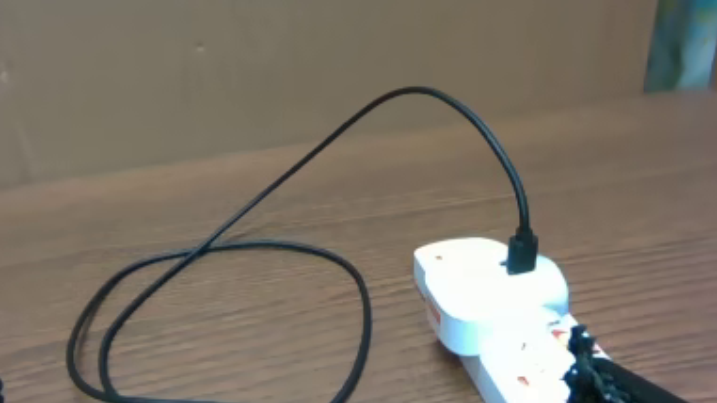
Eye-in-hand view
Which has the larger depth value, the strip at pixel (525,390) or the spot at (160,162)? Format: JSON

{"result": "spot at (160,162)"}

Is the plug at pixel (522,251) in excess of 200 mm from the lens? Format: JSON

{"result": true}

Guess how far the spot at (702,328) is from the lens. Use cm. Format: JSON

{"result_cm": 37.7}

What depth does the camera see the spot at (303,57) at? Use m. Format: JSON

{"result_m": 0.599}

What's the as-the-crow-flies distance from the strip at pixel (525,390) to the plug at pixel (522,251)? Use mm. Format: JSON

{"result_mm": 67}

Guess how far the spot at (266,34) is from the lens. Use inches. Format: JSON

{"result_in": 22.9}

